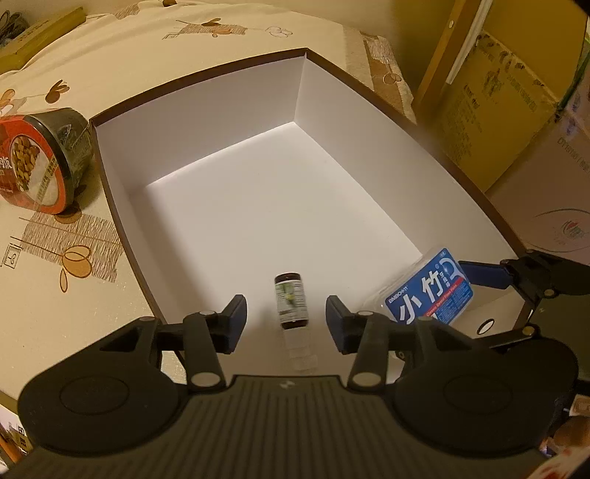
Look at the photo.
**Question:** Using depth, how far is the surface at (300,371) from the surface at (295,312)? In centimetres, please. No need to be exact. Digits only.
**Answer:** 6

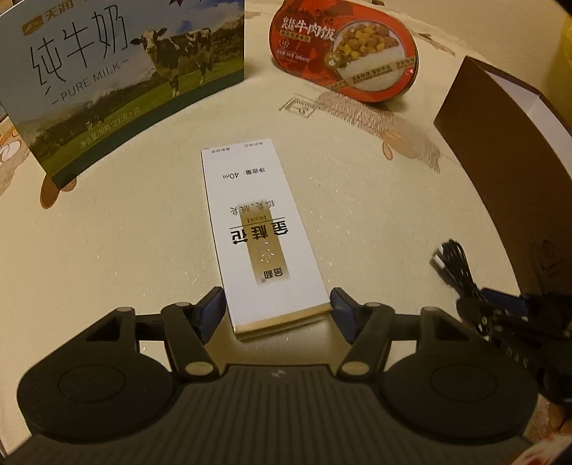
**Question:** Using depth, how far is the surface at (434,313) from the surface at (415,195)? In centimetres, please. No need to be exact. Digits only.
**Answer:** 19

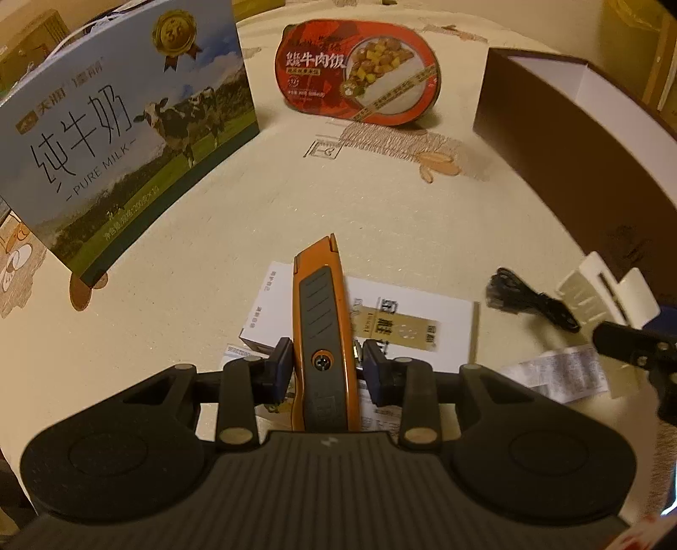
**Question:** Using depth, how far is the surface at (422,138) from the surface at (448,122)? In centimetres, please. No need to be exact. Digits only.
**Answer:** 6

